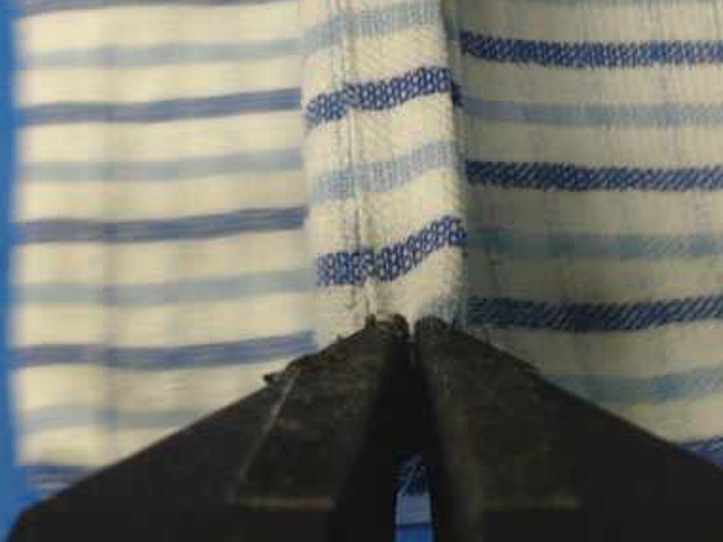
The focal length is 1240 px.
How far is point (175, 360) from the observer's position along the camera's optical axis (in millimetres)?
235

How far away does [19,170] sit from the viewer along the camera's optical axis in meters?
0.261

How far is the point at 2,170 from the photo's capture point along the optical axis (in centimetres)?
26.4

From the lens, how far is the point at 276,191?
0.799 ft

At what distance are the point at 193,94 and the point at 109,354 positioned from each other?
0.184 ft

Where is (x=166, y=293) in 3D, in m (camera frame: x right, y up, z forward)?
(-0.038, -0.005, 0.240)

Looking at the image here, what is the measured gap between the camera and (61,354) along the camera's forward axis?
239 mm

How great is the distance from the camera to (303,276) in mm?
237

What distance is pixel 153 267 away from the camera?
24.2 cm

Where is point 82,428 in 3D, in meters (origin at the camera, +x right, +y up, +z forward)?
(-0.052, -0.030, 0.233)

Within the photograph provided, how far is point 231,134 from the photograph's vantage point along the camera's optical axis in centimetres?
24.9

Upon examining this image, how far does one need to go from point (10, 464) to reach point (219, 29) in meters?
0.097

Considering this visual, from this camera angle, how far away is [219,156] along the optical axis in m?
0.248

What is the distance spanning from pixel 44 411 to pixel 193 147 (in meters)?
0.059

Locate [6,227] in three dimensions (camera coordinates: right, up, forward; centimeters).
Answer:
(-7.3, 0.9, 25.9)
